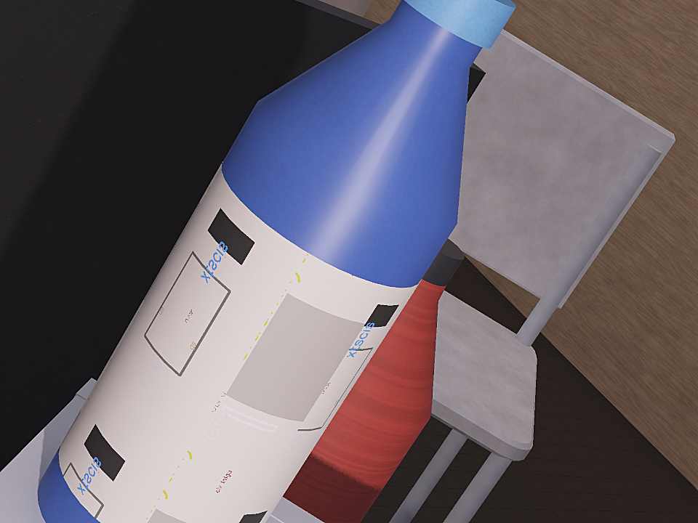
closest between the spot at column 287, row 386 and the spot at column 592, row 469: the spot at column 287, row 386
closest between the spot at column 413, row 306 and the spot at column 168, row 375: the spot at column 168, row 375
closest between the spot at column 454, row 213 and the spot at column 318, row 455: the spot at column 454, row 213
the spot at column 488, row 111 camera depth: 218.1 cm
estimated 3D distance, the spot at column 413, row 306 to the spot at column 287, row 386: 29.5 cm
